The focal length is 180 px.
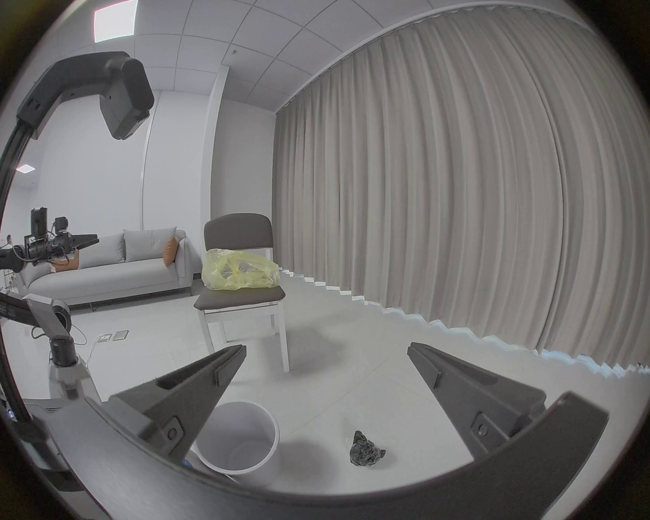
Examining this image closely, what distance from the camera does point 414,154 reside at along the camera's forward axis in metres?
1.12

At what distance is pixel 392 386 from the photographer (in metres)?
0.69

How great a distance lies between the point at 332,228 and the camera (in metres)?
1.95

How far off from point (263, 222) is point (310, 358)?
2.710ft

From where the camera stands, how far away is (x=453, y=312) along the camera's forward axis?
1.06 m

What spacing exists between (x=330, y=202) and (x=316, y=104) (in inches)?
57.54

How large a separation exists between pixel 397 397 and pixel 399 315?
84.8 cm

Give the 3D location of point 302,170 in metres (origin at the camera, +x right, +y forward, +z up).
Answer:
(-0.303, 2.233, 1.237)

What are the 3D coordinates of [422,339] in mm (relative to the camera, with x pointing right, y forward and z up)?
(665, 1034, -531)

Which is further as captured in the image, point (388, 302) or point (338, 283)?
point (338, 283)

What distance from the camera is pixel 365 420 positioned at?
1.738 ft

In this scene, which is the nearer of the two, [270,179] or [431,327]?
[431,327]

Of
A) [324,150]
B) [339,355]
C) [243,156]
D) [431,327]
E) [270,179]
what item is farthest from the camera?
[270,179]

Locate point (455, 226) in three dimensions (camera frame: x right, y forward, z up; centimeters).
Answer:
(90.0, 102.7, 23.1)

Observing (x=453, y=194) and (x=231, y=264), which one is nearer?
(x=231, y=264)

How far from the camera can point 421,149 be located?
1.10 m

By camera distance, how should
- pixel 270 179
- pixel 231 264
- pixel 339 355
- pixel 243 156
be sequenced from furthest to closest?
pixel 270 179
pixel 243 156
pixel 339 355
pixel 231 264

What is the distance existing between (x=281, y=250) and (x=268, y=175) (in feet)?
4.42

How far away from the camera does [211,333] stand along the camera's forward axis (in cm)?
107.7

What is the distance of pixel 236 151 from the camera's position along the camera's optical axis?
2.37m

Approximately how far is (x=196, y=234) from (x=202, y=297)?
2.04 meters

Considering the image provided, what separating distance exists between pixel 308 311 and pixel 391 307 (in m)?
0.74

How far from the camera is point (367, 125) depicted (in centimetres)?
140.3
